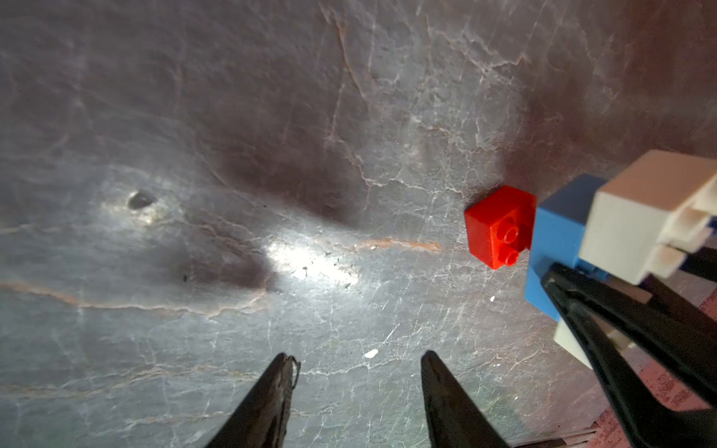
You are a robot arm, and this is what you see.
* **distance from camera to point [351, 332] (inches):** 6
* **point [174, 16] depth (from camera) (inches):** 3
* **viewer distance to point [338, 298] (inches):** 5
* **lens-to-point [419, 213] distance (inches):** 5
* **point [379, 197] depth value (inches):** 5
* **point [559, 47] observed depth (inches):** 5
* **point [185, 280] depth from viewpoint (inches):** 4
